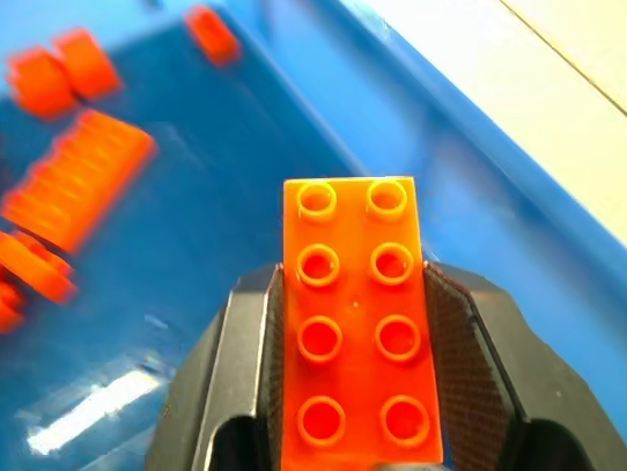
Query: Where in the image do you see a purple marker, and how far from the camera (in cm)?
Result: No purple marker in view.
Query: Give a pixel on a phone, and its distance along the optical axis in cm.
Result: Not in view.
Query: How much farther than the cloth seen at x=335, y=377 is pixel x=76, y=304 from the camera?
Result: Not visible.
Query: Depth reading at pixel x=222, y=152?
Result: 20.6 centimetres.
